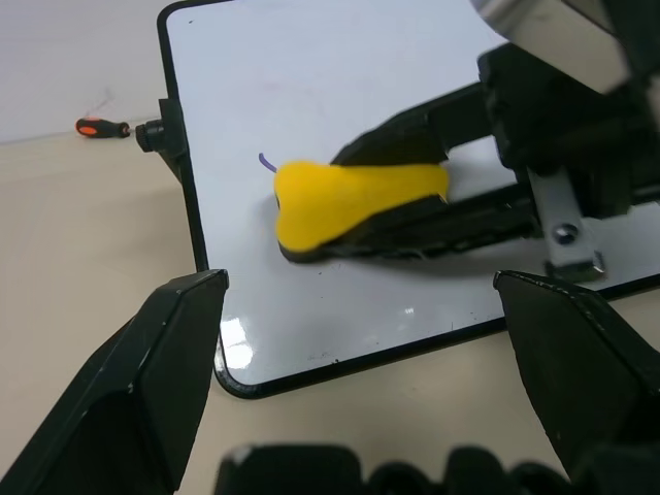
- What's the z-distance of the dark underside at (x=299, y=255) from the camera? Give it in cm. No need to be exact. Number only.
= 15
- What's the z-distance of the spot at pixel (x=87, y=135) from the camera? Give it in cm. No need to be exact. Number only.
= 38
- What's the z-distance of the spot at pixel (x=597, y=58) from the camera? Give it in cm. No need to be exact. Number only.
= 8
- What's the z-distance of the spot at pixel (x=655, y=59) from the camera? Give it in cm. No need to be exact. Number only.
= 8
